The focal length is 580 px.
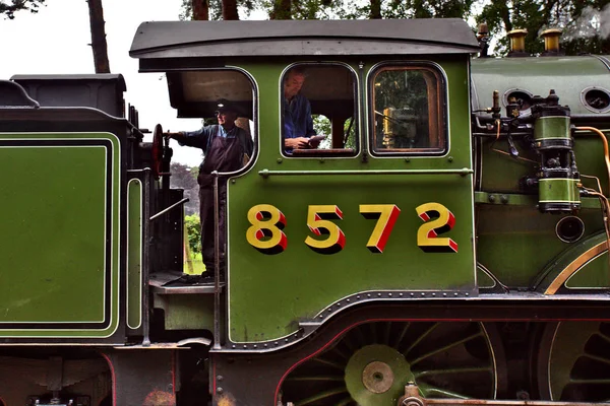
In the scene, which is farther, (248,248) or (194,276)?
(194,276)

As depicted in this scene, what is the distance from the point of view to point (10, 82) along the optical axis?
3.90 meters

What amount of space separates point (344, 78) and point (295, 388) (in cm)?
228

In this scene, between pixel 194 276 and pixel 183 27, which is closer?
pixel 183 27

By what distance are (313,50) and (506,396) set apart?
2.74m

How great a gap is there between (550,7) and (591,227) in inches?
258

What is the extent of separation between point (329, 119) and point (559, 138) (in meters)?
1.87

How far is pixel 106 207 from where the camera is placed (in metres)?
3.83

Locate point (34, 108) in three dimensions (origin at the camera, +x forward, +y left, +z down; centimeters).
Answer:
(382, 177, -62)

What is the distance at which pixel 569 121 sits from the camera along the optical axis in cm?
378

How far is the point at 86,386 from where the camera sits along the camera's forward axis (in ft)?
13.5

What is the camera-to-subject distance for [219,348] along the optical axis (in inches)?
148

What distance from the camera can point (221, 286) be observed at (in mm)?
3846

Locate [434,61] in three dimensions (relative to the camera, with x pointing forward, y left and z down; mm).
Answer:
(3791, -841, -921)

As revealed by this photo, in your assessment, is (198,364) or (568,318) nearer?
(568,318)

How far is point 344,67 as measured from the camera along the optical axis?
3836mm

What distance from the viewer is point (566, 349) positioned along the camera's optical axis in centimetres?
399

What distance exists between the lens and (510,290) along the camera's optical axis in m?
4.01

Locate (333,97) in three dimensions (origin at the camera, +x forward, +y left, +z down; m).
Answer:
(4.51, -0.22, -0.81)

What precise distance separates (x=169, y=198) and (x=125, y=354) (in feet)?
4.88

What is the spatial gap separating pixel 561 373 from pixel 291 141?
2.42 metres
